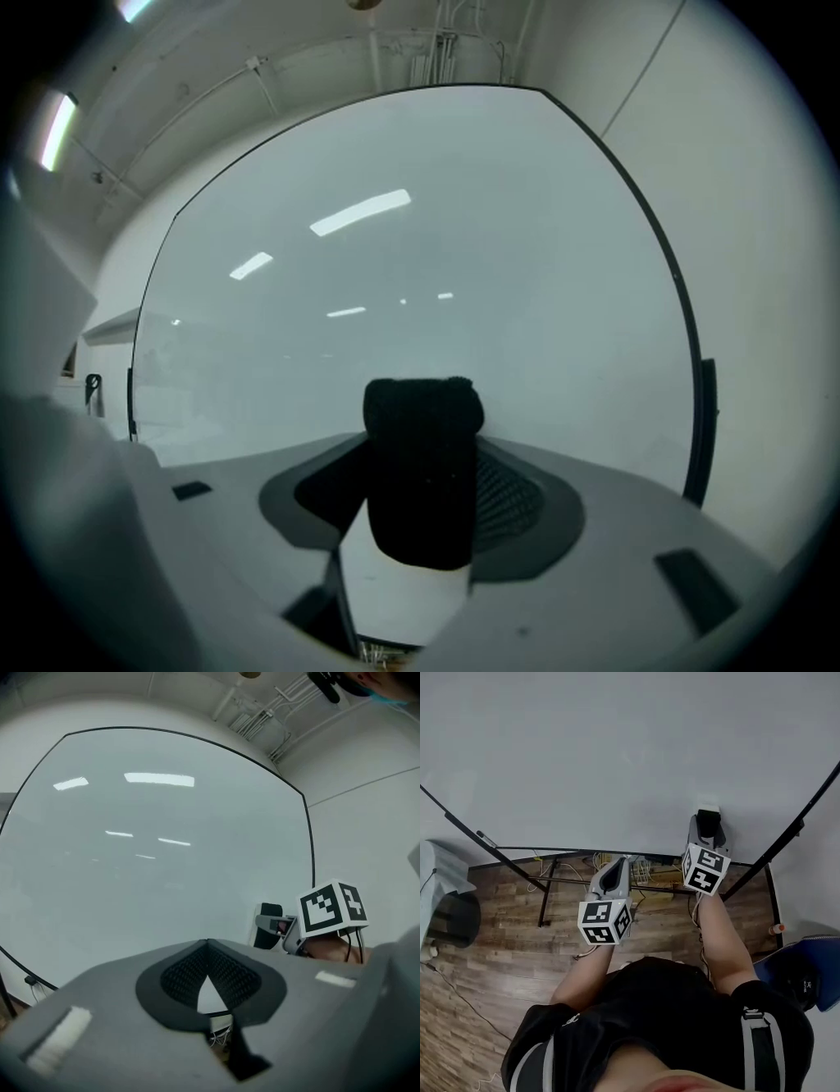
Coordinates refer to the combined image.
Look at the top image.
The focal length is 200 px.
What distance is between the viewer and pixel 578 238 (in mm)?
136

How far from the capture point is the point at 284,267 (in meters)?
0.169

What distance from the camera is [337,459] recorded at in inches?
2.85

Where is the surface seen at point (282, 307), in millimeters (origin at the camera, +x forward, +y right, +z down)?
(159, -128, -27)

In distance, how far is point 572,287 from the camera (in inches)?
5.07

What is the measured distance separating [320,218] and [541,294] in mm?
219

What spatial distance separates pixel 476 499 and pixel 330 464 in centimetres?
7.7

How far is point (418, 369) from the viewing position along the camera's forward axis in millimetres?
132

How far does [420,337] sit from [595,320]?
13.4 centimetres

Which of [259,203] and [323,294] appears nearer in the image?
[323,294]

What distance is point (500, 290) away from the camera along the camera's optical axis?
0.136 m

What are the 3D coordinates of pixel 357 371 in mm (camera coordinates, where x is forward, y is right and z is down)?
(137, -47, 25)

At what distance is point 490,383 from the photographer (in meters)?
0.124

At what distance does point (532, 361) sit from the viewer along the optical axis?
0.123 metres

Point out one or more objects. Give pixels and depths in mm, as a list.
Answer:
- eraser (421, 459): 91 mm

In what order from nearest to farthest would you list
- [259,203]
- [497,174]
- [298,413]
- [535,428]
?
[535,428], [298,413], [497,174], [259,203]

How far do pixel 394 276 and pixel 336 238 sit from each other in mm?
76

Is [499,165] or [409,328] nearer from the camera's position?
[409,328]
